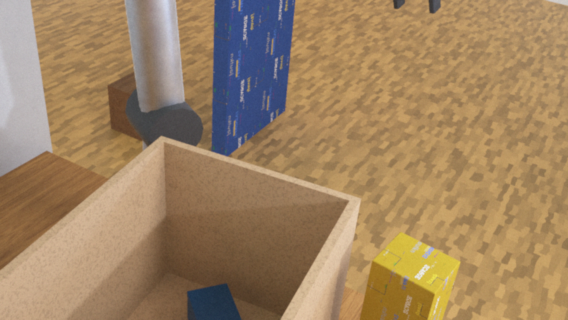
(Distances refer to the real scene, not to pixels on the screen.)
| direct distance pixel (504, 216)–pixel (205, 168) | 1.82 metres. |
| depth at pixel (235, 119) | 2.46 metres. |
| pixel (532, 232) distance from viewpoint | 2.27 metres. |
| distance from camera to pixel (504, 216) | 2.33 metres. |
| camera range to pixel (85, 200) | 0.66 metres. |
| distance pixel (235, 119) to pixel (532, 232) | 1.17 metres. |
